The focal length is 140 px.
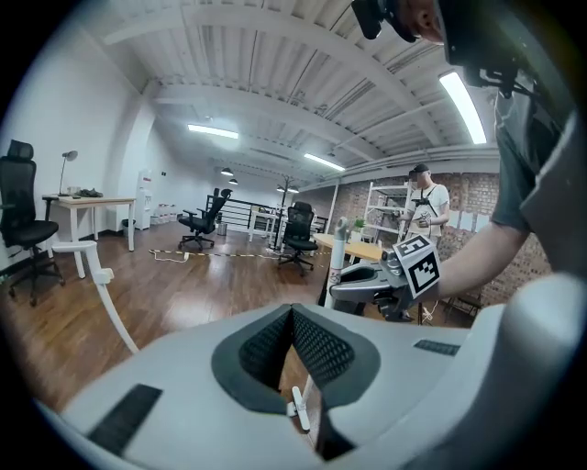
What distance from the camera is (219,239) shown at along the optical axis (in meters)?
3.485

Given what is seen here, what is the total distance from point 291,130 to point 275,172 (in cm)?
286.2

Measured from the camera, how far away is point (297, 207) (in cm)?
278.2

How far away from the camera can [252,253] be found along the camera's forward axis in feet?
9.807

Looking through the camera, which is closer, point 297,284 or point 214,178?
point 297,284

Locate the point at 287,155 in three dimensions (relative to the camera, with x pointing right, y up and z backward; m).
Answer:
(-0.288, 2.858, -4.759)

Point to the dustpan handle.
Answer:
[103,286]

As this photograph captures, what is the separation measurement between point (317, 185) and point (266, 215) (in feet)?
12.339

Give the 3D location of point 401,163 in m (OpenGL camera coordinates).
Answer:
(2.759, 1.798, -2.892)

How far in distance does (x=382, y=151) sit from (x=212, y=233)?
561.9 centimetres

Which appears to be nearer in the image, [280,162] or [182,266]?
[182,266]

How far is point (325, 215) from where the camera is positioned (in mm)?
6262

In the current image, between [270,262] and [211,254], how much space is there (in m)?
1.137

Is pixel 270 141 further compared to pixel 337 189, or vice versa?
pixel 337 189

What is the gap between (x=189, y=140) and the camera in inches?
163.58

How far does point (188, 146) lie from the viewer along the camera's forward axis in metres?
4.246

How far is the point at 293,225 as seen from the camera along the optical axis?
2.779 m

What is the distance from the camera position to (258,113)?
235.8 centimetres
